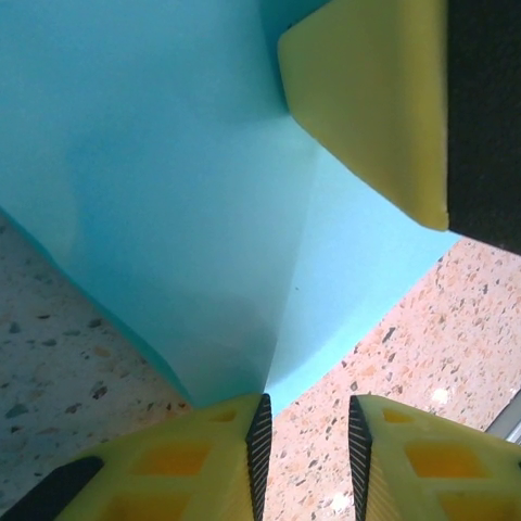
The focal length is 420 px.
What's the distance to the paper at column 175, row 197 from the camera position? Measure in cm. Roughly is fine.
Along the camera's viewing axis, the paper at column 175, row 197 is 7 cm out.
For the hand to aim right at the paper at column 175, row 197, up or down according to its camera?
For the fingers to point right at the paper at column 175, row 197, the wrist-cam view says move up.
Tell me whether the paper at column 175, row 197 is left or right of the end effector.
The paper at column 175, row 197 lies to the gripper's left.
